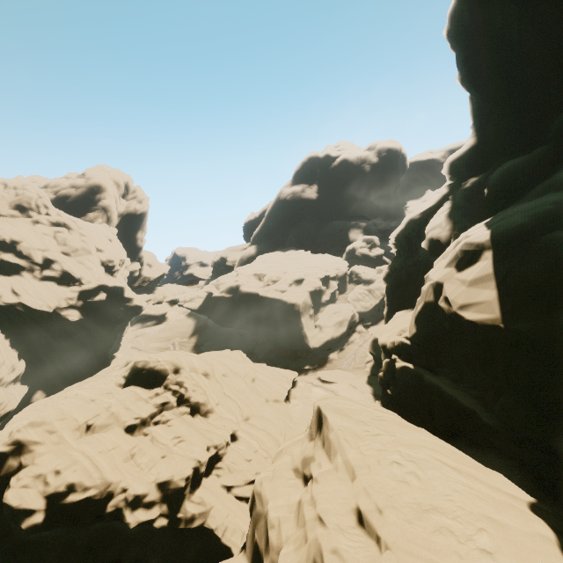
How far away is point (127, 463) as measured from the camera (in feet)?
53.8

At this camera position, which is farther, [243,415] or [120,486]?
[243,415]

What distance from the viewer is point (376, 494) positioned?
8430 mm

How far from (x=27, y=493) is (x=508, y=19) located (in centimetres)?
3934

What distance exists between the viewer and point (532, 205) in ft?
47.9

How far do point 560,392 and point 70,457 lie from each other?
74.1 ft

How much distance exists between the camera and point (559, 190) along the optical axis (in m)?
15.0

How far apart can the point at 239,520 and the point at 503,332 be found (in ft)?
57.4

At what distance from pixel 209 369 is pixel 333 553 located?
1756cm

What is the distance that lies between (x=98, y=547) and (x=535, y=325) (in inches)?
1044

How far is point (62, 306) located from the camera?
1770 inches

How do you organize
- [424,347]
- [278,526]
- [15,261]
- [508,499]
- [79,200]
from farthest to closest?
[79,200] > [15,261] > [424,347] > [278,526] > [508,499]

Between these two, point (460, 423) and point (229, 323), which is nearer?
point (460, 423)

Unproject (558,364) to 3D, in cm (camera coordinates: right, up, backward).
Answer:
(1020, -306, -1038)

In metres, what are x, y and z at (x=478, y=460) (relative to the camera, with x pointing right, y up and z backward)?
(9.69, -8.82, -13.87)

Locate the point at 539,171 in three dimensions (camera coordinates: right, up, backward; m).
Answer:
(16.47, 7.04, -17.95)

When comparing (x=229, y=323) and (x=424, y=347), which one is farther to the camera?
(x=229, y=323)

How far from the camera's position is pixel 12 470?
1437 cm

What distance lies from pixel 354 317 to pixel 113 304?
42406 millimetres

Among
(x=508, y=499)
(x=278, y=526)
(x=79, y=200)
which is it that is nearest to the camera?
(x=508, y=499)

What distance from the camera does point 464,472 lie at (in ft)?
30.0

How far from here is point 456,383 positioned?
16.1m

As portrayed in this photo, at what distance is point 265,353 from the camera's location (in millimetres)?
52188
